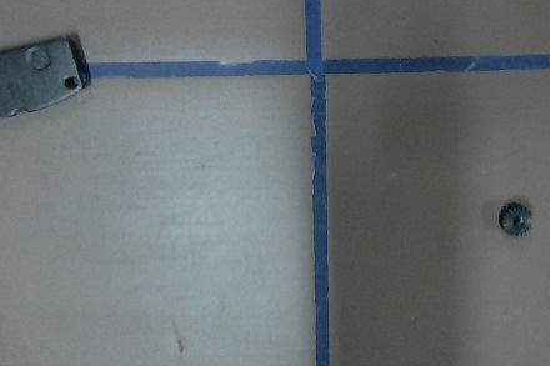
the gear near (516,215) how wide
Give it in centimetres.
Roughly 2.3 cm.
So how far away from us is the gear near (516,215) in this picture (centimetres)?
Roughly 40.2 cm.
